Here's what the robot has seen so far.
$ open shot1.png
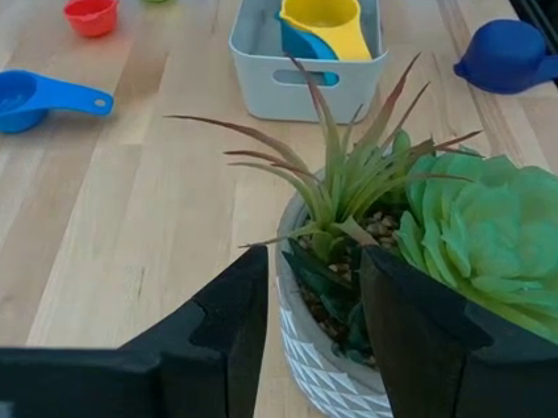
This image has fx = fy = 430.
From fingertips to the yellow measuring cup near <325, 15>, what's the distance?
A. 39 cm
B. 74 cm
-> A
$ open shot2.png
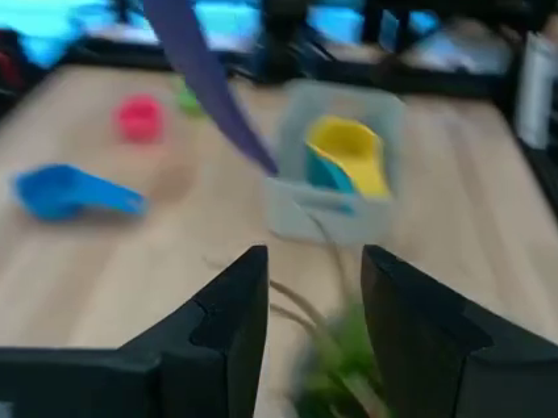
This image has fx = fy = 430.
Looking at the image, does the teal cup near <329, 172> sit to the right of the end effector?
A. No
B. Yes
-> B
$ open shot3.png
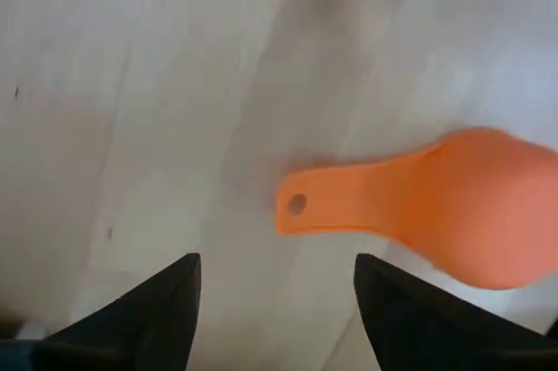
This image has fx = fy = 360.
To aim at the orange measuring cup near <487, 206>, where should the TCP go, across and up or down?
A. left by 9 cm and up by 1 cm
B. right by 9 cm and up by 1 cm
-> B
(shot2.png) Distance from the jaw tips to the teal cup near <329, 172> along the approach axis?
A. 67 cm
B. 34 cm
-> B
